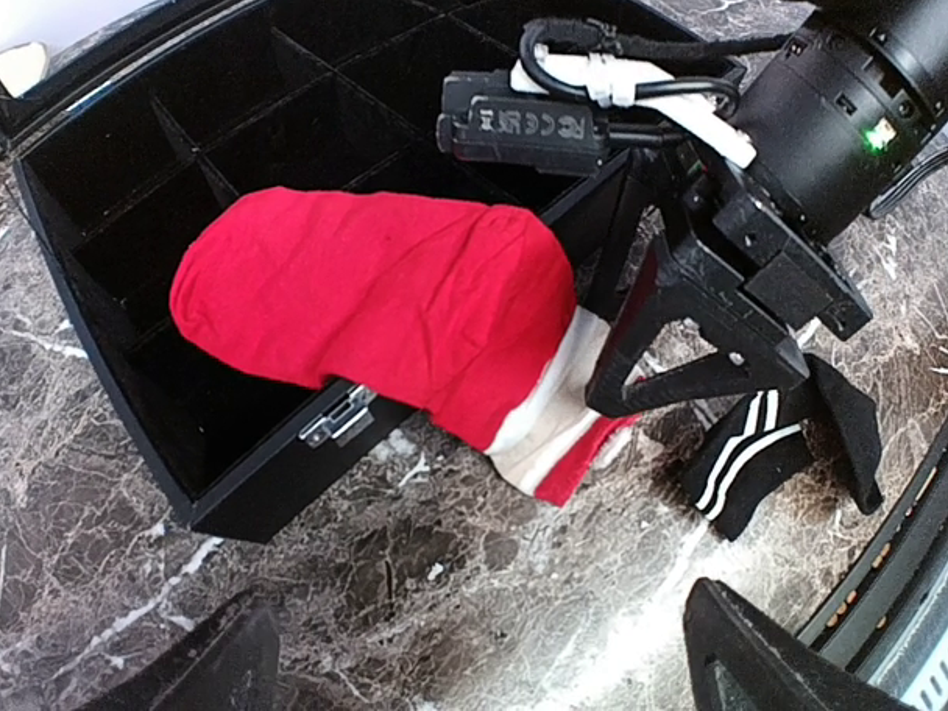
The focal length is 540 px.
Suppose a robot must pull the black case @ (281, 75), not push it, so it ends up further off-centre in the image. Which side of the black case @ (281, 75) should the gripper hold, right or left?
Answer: Left
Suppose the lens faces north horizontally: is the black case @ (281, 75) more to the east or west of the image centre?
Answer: West
